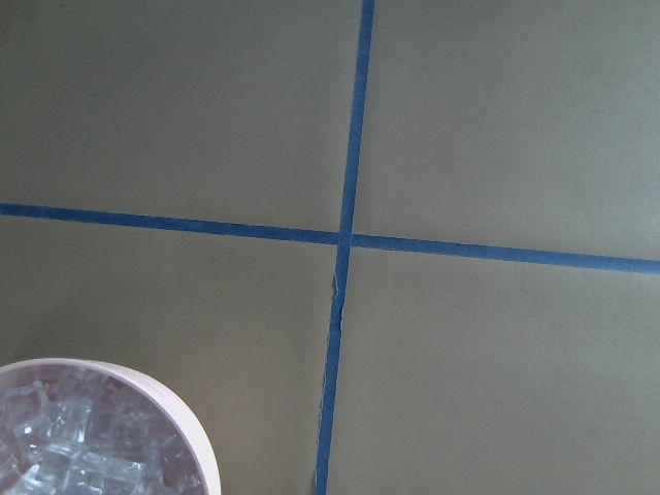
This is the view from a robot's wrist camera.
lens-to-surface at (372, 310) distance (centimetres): 37.1
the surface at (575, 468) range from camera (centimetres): 35.3
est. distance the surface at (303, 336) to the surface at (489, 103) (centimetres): 23.5
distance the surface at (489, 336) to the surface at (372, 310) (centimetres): 9.1
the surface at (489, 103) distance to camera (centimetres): 37.7
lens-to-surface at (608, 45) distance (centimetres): 37.4
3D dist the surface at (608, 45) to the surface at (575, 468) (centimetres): 32.6
